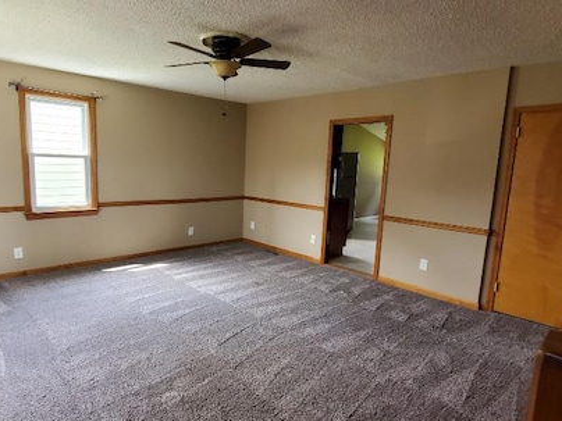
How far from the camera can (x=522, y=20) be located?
2.37m

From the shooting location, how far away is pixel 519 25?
2.45 metres

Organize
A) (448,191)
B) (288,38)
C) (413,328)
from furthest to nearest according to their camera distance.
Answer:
(448,191) → (413,328) → (288,38)

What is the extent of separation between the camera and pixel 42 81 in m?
3.49

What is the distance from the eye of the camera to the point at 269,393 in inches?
83.6

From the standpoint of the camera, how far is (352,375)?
2.38 m

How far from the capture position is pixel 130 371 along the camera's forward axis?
2187 mm

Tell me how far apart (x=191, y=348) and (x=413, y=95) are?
10.8 ft

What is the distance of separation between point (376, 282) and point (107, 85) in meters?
3.86

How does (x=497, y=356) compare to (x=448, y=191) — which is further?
(x=448, y=191)

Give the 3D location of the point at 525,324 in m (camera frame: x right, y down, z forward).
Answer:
(2.09, 0.99, 3.41)

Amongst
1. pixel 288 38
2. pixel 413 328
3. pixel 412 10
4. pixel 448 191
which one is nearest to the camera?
pixel 412 10

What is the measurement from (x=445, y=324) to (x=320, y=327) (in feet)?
3.62

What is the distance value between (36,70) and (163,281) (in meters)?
2.56

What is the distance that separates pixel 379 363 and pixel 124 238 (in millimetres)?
3346

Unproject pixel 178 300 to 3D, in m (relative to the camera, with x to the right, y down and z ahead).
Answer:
(-0.98, 0.85, 3.31)

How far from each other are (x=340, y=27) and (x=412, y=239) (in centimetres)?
246

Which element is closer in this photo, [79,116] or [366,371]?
[366,371]

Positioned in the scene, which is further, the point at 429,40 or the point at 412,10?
the point at 429,40

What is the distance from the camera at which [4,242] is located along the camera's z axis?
344 centimetres

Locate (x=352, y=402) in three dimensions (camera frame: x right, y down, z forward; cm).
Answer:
(40, 110, 214)

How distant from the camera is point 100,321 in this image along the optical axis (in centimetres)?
278

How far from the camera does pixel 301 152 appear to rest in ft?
16.5
